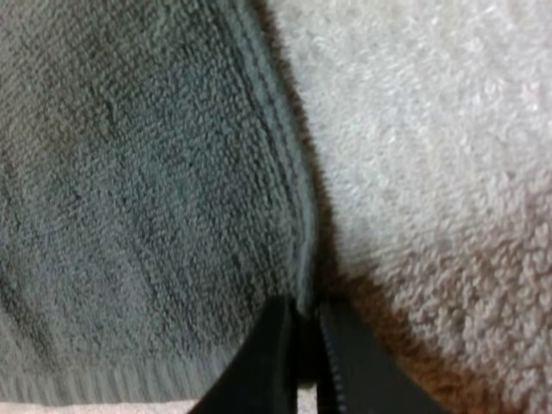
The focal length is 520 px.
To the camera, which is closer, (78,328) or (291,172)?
(291,172)

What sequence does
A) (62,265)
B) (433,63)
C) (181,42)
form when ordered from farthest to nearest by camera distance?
1. (62,265)
2. (181,42)
3. (433,63)

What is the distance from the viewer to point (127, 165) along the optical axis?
0.143 m

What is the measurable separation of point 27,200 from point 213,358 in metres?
0.085

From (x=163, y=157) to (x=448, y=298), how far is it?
0.078m

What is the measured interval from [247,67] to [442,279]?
62 mm

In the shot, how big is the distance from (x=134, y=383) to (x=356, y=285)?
8.3 cm

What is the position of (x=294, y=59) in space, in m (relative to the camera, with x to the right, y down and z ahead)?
(0.003, -0.033, 0.112)

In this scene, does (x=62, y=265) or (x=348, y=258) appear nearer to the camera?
(x=348, y=258)

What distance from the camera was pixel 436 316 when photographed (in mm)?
105

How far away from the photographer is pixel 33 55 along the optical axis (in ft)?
0.512

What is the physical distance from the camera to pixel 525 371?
9.9 centimetres

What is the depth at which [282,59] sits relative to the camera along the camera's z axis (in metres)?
0.112

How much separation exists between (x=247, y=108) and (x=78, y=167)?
0.211 ft

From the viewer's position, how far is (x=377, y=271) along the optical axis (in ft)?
0.345

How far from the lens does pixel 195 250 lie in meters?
0.135

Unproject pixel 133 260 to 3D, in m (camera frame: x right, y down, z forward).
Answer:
(-0.042, 0.013, 0.148)

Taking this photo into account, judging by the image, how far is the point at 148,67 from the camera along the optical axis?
134 mm

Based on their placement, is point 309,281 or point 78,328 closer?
point 309,281

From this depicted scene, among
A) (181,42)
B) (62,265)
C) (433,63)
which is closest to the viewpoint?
(433,63)

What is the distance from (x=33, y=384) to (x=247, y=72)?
0.141 m

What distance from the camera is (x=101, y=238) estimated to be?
155 millimetres

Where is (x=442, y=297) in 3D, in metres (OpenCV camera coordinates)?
(0.032, 0.016, 0.104)
